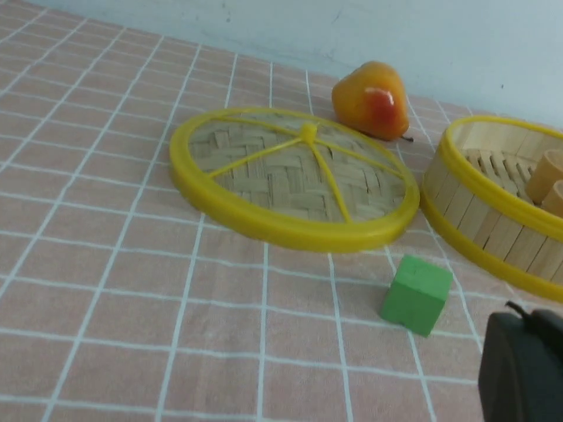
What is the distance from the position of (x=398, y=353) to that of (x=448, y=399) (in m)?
0.040

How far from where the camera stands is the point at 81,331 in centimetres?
29.8

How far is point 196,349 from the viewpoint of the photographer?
11.91 inches

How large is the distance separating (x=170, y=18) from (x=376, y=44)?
29.0 cm

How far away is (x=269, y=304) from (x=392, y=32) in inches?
21.27

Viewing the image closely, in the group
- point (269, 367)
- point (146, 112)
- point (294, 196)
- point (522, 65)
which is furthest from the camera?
point (522, 65)

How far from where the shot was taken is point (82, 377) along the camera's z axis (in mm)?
273

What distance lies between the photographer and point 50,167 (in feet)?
1.399

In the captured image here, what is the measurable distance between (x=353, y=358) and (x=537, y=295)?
0.611ft

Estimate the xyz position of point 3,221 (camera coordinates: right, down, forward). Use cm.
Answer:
(-18.2, 0.7, 36.2)

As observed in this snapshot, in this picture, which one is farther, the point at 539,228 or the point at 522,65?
the point at 522,65

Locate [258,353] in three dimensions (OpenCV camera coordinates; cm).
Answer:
(-1.3, 8.3, 30.8)

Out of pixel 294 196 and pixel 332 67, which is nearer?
pixel 294 196

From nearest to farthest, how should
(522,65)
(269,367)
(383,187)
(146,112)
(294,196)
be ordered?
(269,367) → (294,196) → (383,187) → (146,112) → (522,65)

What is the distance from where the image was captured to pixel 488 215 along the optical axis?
414 millimetres

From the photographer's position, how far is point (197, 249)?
376 mm

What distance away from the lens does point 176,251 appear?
370 millimetres

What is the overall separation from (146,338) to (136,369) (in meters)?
0.022

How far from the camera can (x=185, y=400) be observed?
0.273 metres

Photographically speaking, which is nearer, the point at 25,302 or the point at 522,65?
the point at 25,302

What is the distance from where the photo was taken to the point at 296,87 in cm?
70.4

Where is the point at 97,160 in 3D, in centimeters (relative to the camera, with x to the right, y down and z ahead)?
(-15.1, -4.1, 44.8)

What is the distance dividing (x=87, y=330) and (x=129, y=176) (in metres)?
0.168
